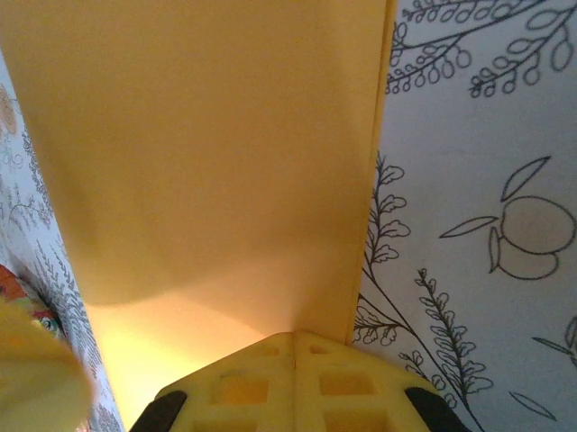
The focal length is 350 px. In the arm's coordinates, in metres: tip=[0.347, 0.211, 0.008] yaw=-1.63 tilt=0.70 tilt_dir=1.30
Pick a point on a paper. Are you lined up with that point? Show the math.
Paper: pixel (207, 135)
Spot straight below the gripper: (296, 349)
Offset right in the image ~ -0.026 m
Offset up in the image ~ 0.055 m
Image right, in the arm's axes = (cos(yaw), sin(yaw)) = (cos(-1.63), sin(-1.63)) = (-0.059, -0.998)
Image up, in the arm's axes = (-sin(yaw), cos(yaw)) = (0.998, -0.059)
Move = offset right * image right + offset up * image up = -0.026 * (-0.059, -0.998) + 0.055 * (0.998, -0.059) = (0.056, 0.023) m
Goal = tip + move = (0.347, 0.211) + (0.056, 0.023) = (0.403, 0.234) m
Distance to move = sqrt(0.056**2 + 0.023**2) = 0.061 m
Lined up (within 0.02 m)? 0.061 >= 0.02, so no
